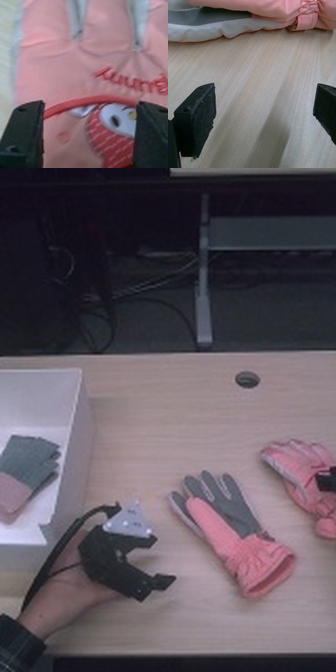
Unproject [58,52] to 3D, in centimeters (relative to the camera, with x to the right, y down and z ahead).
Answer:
(-1.2, -1.5, 15.2)

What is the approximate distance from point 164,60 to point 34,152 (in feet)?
0.316

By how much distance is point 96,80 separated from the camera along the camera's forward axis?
13.7 cm

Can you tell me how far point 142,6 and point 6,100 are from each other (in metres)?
0.093

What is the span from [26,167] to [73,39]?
0.328 feet

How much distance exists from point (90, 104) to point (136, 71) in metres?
0.027

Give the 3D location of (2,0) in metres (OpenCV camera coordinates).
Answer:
(-0.058, -0.058, 0.220)

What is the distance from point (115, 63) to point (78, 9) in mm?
49

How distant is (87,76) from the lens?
138 mm

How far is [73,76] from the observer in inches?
5.48

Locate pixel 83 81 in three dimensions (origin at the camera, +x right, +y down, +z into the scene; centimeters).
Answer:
(-0.1, -0.1, 13.6)

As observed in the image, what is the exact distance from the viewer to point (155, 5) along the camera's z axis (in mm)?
174

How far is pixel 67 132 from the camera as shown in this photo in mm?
123

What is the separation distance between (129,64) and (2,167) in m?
0.089

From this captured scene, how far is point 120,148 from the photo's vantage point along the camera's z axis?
0.117m

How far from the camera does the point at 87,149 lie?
11.8 cm

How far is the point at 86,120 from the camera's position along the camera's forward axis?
0.412 ft

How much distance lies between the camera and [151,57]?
15.3cm
